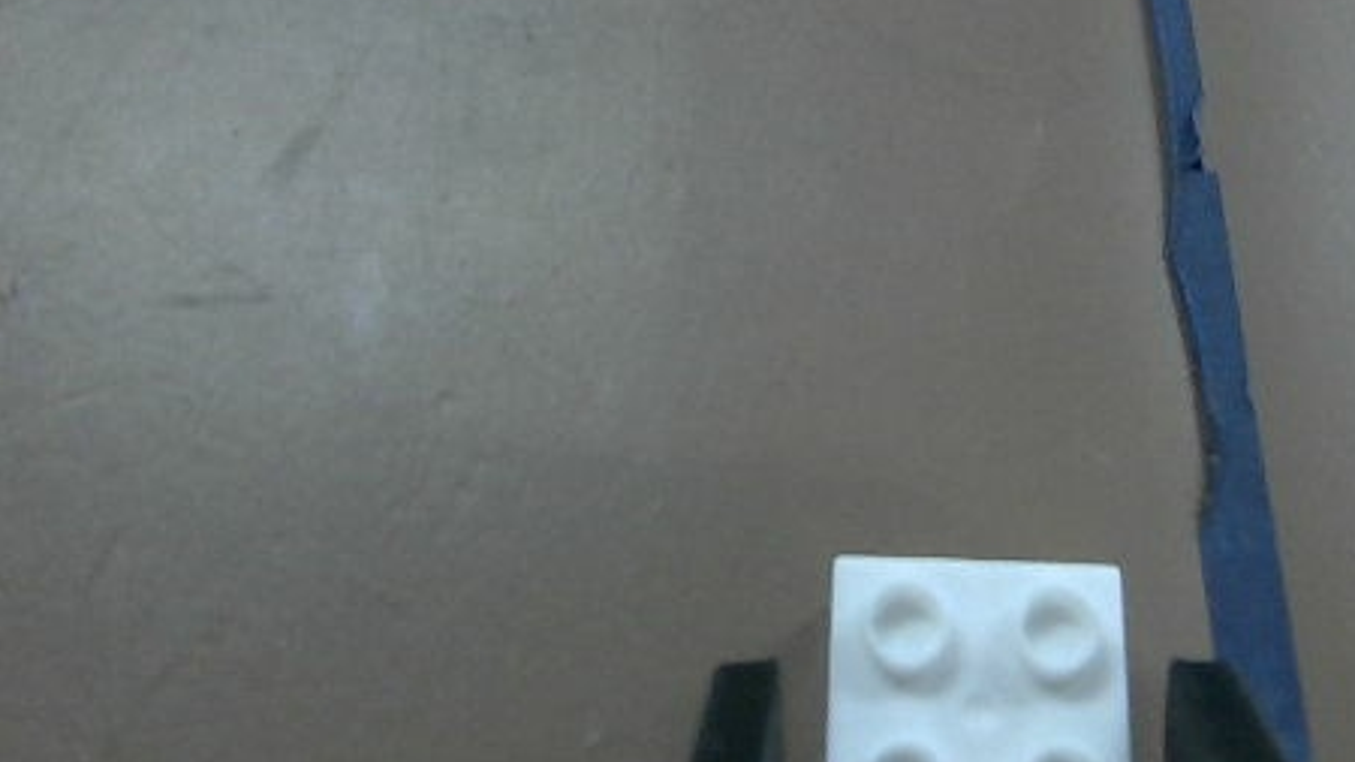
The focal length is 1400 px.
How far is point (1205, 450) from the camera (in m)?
0.185
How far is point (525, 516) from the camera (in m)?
0.174
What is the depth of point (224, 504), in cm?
17.3
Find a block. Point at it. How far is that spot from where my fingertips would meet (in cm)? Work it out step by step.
Where the fingertips would meet: pixel (973, 745), depth ≈ 16.0 cm
Block: pixel (980, 715), depth ≈ 14.7 cm
Forward = object depth - fingertip depth = 14.7 - 16.0 = -1.3 cm
Right of the fingertips ≈ 0.0 cm
Down from the fingertips ≈ -0.8 cm
Straight-line distance = √(forward² + right² + down²) = √((-1.3)² + 0.0² + (-0.8)²) = 1.5 cm
